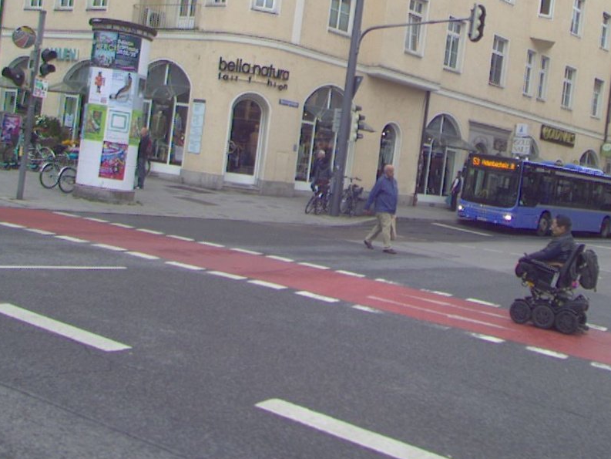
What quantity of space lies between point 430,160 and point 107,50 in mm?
17957

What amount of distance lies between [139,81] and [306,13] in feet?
31.5

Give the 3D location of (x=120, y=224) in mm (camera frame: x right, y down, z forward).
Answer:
(-3405, -115, 14383)

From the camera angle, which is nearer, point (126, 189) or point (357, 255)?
point (357, 255)

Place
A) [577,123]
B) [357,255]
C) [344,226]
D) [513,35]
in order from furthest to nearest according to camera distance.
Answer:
[577,123], [513,35], [344,226], [357,255]

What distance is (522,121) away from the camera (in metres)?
37.5

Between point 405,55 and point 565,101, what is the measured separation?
15588mm

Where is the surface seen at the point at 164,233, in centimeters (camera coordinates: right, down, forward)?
(-250, 5, 1387)

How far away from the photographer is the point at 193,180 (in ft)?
85.5

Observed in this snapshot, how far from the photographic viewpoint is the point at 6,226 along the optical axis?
11.9 m

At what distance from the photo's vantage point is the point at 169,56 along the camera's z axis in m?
26.7

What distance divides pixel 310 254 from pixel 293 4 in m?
14.7

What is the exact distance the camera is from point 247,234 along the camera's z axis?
15366 millimetres

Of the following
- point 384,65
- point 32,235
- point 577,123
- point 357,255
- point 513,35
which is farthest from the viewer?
point 577,123

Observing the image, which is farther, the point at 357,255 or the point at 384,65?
the point at 384,65

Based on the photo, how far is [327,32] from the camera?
2704 cm

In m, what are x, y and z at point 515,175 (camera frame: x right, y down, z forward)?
(7.90, -1.94, 28.07)

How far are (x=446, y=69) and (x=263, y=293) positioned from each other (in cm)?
2548

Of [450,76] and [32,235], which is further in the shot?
[450,76]

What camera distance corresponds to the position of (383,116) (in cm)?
2985

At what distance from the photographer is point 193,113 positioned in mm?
26091

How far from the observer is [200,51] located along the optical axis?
25896 millimetres

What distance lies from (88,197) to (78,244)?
744 centimetres
